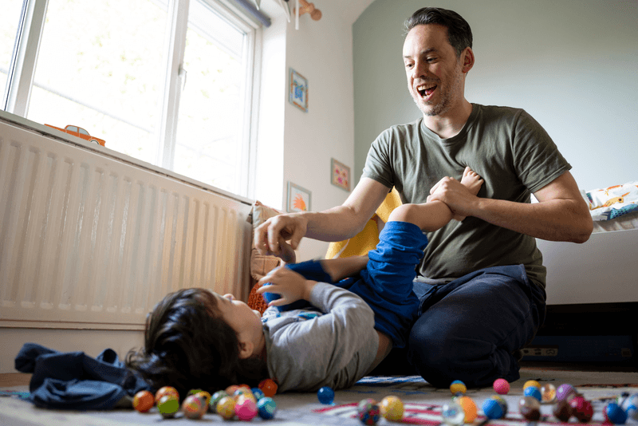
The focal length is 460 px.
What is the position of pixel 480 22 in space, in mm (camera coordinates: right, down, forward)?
(1177, -1387, 3371)

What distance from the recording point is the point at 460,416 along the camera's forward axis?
575 millimetres

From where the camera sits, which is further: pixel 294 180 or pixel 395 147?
pixel 294 180

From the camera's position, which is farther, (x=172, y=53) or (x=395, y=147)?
(x=172, y=53)

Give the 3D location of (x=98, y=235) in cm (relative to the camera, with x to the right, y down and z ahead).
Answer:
(-81, 8, 171)

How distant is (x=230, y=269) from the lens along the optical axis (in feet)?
7.54

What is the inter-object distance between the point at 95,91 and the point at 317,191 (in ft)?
5.15

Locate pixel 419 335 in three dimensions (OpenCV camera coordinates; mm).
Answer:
(226, 276, 1044)

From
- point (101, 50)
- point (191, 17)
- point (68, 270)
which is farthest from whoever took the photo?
point (191, 17)

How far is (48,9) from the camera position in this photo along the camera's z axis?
2008mm

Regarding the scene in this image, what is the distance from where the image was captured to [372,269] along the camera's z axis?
1072mm

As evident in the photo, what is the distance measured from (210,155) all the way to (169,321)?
84.0 inches

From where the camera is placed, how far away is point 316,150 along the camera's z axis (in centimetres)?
333

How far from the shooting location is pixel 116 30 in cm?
234

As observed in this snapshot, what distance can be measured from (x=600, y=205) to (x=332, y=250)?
133 centimetres

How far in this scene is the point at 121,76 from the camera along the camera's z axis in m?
2.33

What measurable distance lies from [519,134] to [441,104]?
0.24m

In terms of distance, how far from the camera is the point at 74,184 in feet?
5.39

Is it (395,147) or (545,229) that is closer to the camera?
(545,229)

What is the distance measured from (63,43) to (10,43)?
0.23m

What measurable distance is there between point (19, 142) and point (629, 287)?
2.38 m

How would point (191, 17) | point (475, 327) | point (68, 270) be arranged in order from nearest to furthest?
point (475, 327), point (68, 270), point (191, 17)

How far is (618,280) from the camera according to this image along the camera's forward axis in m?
1.96
